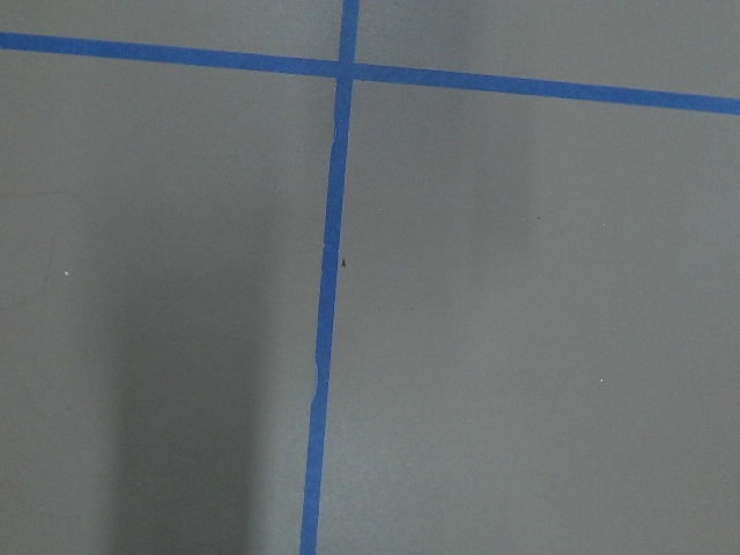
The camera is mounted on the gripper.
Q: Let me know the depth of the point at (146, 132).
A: 12.9 inches
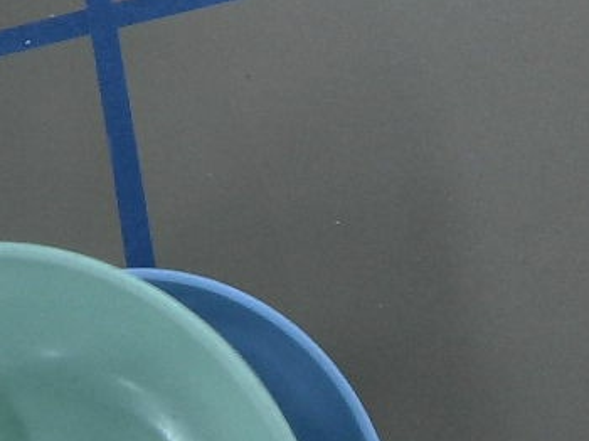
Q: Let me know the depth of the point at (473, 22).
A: 10.5 inches
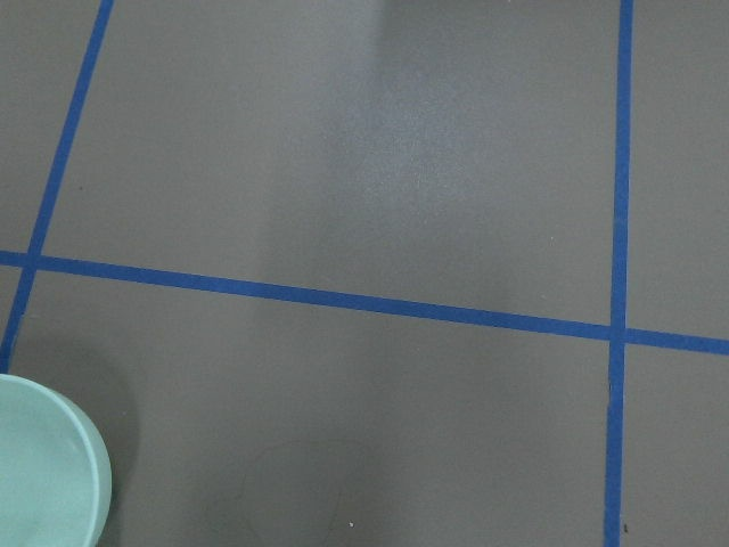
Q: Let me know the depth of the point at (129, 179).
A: 14.8 inches
